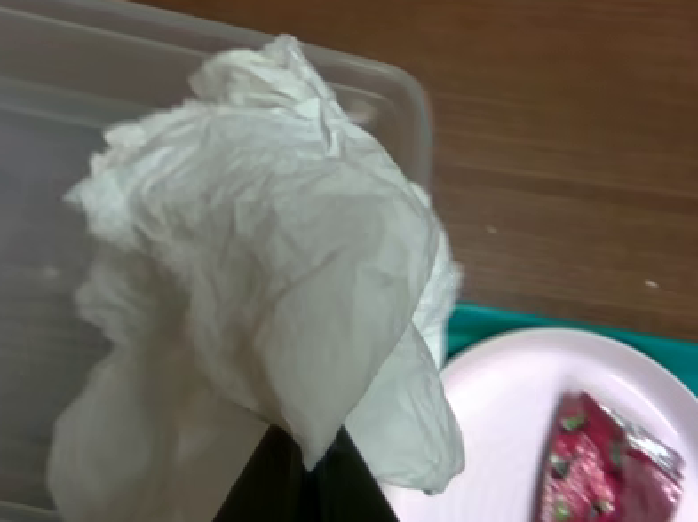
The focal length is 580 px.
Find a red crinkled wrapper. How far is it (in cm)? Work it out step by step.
Location: (613, 471)
Edges: (542, 473), (681, 488)
Size in the image = √((681 - 542)² + (488 - 473)²) = 140 px
Actual size ≈ 6.9 cm
Depth = focal length · actual size / size in the image = 580 · 6.9 / 140 = 28.6 cm
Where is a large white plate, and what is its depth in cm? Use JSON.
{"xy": [507, 380], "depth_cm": 28.9}
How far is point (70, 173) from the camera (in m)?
0.305
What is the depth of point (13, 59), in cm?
26.9
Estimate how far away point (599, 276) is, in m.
0.322
